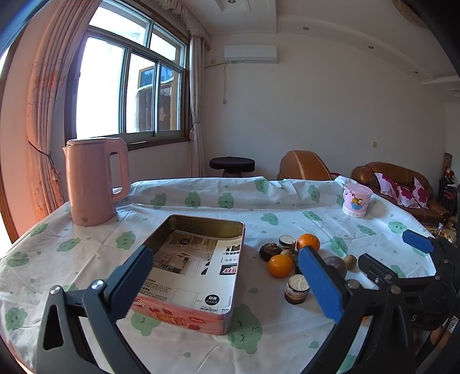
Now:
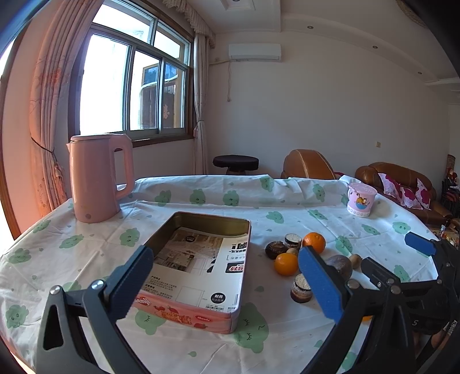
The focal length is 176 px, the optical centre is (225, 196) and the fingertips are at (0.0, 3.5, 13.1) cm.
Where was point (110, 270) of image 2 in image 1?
[107, 272]
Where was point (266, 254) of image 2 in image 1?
[260, 256]
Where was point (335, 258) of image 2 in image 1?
[329, 259]
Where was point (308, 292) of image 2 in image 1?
[301, 293]
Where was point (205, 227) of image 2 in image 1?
[200, 230]
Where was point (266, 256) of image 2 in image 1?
[260, 258]
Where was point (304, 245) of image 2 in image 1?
[299, 246]
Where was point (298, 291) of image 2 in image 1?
[291, 293]
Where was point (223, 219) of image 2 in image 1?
[217, 222]
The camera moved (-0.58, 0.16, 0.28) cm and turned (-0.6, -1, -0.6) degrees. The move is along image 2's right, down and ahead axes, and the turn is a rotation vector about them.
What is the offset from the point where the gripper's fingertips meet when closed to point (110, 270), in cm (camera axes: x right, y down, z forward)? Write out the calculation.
Match in image 1: (107, 272)
Lens distortion: too large to triangulate
Depth by eye: about 22.1 cm
Right of the camera: about -18.5 cm
Down from the camera: about 11.9 cm
Offset = (right, down, depth) - fingertips = (-18.5, 11.9, 22.1) - (0.0, 3.5, 13.1) = (-18.5, 8.4, 9.0) cm
Between the fingers? no
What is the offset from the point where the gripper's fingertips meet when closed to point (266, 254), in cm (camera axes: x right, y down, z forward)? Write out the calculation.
Match in image 1: (260, 256)
Lens distortion: small
Without the rotation = (260, 256) rotated by (0.6, 1, 0.6) degrees = (262, 255)
Parallax in x = 262 - 266 = -4 px, too small to triangulate
Depth by eye: about 29.1 cm
Right of the camera: about 7.3 cm
Down from the camera: about 10.1 cm
Offset = (right, down, depth) - fingertips = (7.3, 10.1, 29.1) - (0.0, 3.5, 13.1) = (7.3, 6.6, 16.0) cm
Between the fingers? no
